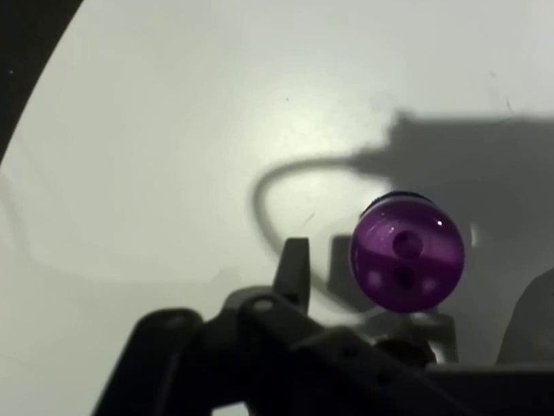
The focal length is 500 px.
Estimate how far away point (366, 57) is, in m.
0.247
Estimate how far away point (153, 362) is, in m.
0.095
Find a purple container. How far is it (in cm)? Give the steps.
Position in the image: (406, 240)
Edge pixels: (361, 216), (450, 293)
Size in pixels = √((450 - 361)² + (293 - 216)²) = 118 px
Physical size ≈ 4.6 cm
Distance = focal length × physical size / size in pixels = 500 × 4.6 / 118 = 19.5 cm
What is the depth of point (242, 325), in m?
0.110
